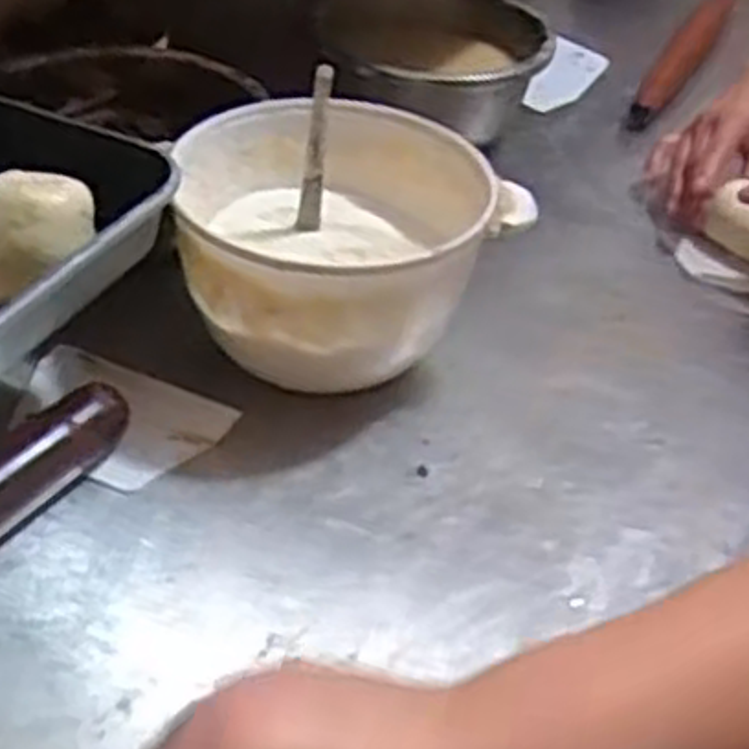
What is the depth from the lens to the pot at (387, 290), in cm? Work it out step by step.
Opposite edges: (173, 218), (535, 218)
Real size parallel to the image plane ~ 21.5 cm
Apparent size = 535 - 173 = 362 px
Focal length ~ 1230 px
Distance = focal length * real size / apparent size = 1230 * 21.5 / 362 = 73.1 cm
